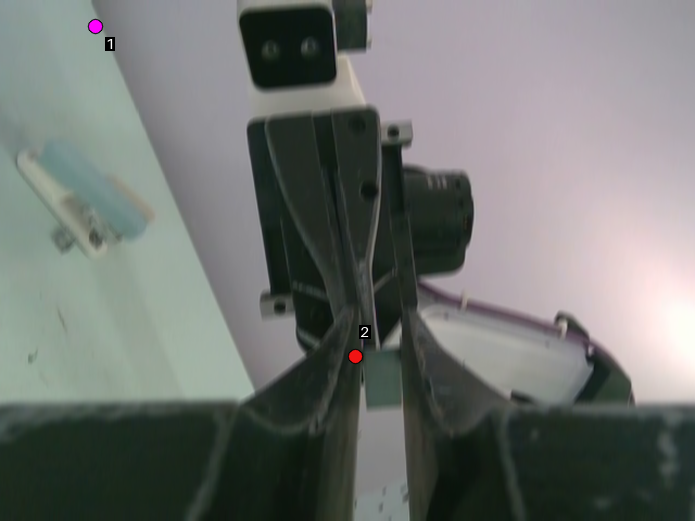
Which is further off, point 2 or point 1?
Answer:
point 1
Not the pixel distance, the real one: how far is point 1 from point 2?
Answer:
708 mm
